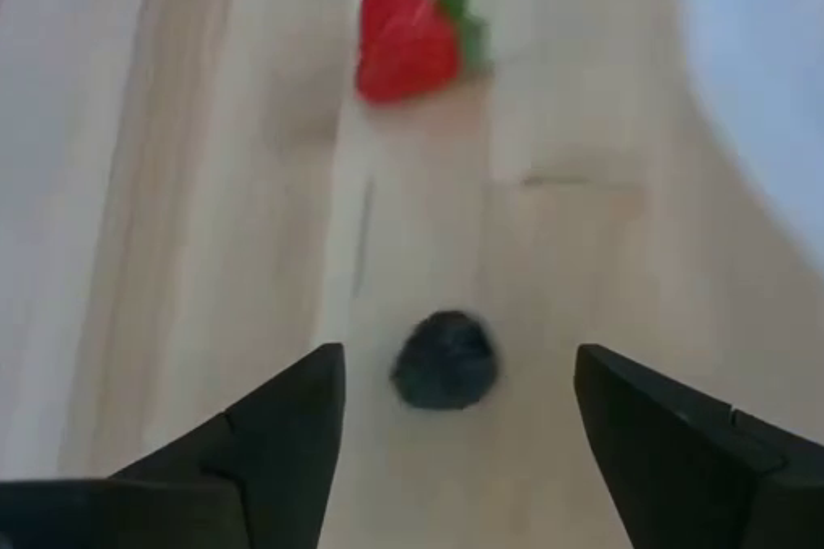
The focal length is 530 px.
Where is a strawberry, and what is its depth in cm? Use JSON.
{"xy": [421, 38], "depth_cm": 14.0}
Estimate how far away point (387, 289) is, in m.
0.148
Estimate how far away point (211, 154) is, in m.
0.167
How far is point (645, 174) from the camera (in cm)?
14.3
